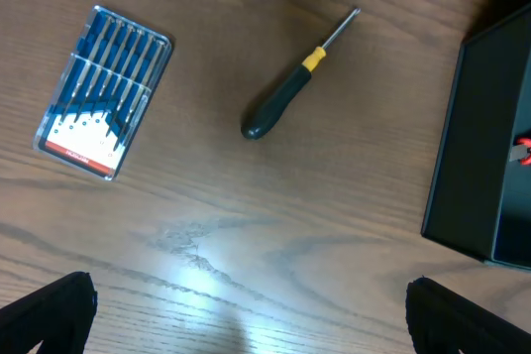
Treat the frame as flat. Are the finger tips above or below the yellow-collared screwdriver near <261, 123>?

below

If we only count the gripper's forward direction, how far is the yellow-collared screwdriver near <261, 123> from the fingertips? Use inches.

7.5 inches

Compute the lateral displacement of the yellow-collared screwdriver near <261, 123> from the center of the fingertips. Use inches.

0.3 inches to the right

